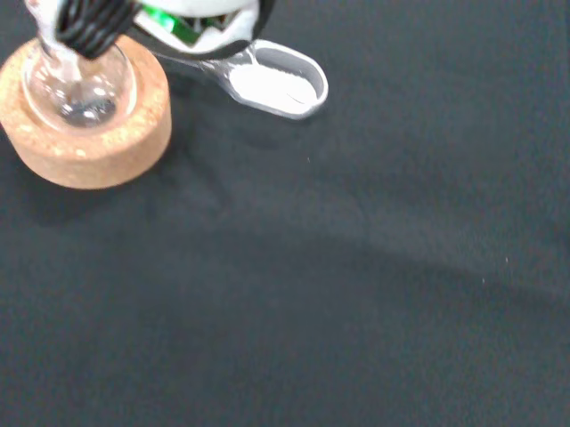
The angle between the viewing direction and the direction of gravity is 28°.
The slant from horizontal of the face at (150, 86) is 8°.
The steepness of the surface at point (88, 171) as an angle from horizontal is 88°.
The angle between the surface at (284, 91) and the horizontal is 11°.
